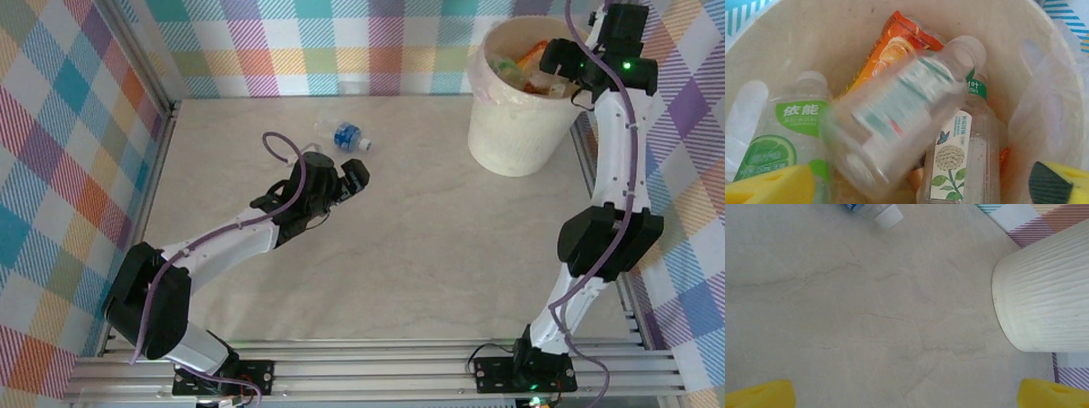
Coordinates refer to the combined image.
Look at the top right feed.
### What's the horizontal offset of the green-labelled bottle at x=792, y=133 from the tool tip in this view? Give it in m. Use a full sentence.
The lateral offset of the green-labelled bottle at x=792, y=133 from the gripper fingertips is 0.093 meters left.

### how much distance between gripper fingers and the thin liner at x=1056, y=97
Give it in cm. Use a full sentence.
The distance separating the thin liner at x=1056, y=97 from the fingertips is 10.5 centimeters.

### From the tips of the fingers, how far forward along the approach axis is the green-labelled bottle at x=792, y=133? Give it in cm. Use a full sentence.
The gripper's remaining advance to be level with the green-labelled bottle at x=792, y=133 is 7.3 centimeters.

